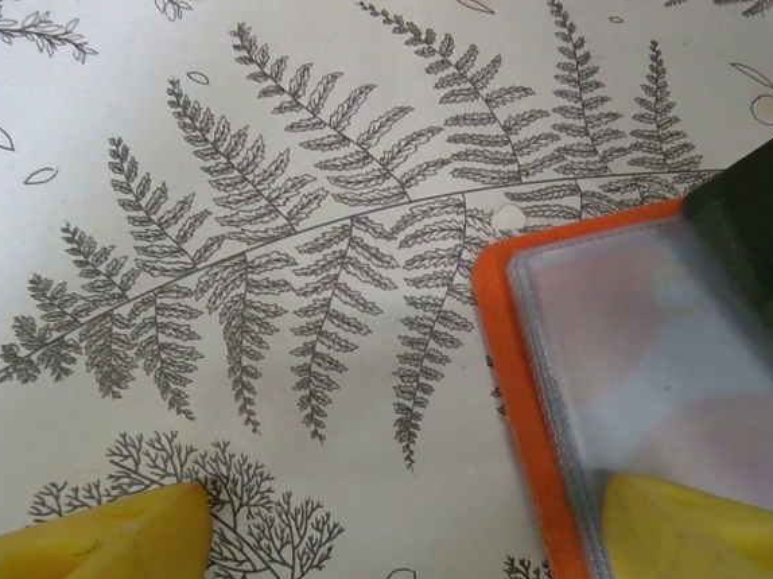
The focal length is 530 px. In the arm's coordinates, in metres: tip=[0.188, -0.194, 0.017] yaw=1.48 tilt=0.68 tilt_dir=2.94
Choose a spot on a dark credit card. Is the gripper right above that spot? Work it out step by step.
Dark credit card: at (756, 214)
Going straight down, the gripper lands at: (403, 500)
Gap right in the picture ≈ 0.061 m
Gap up in the picture ≈ 0.049 m
Picture right, in the arm's axes = (cos(yaw), sin(yaw)) = (cos(1.48), sin(1.48)) = (0.091, 0.996)
Picture up, in the arm's axes = (-sin(yaw), cos(yaw)) = (-0.996, 0.091)
Move = gap right × picture right + gap up × picture up = 0.061 × (0.091, 0.996) + 0.049 × (-0.996, 0.091) = (-0.043, 0.065) m
Goal = tip + move = (0.188, -0.194) + (-0.043, 0.065) = (0.145, -0.129) m
Distance to move = √((-0.043)² + 0.065²) = 0.078 m
Lined up (within 0.02 m)? 0.078 ≥ 0.02, so no
